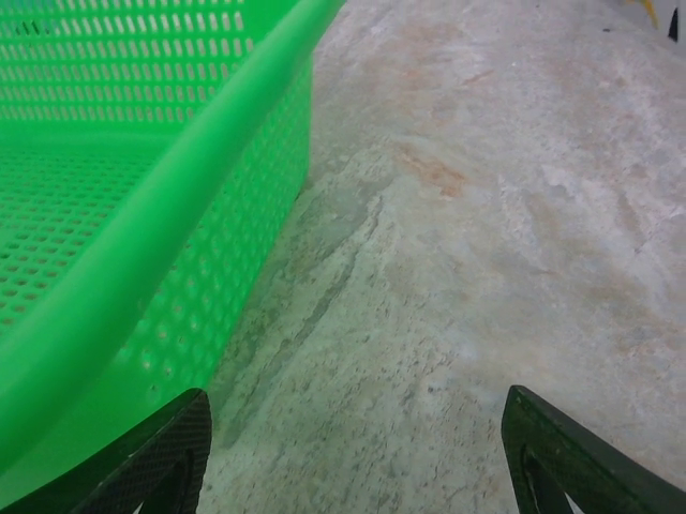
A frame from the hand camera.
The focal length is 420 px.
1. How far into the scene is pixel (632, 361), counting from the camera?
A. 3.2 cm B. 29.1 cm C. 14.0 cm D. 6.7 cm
C
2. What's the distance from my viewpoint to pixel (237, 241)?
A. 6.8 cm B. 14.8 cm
B
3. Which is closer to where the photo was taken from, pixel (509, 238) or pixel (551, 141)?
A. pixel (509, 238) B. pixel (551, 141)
A
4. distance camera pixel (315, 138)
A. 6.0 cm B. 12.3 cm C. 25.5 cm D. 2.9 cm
C
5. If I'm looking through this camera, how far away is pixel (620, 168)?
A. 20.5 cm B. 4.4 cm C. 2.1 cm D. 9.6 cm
A
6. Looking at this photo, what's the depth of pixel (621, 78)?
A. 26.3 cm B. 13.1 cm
A
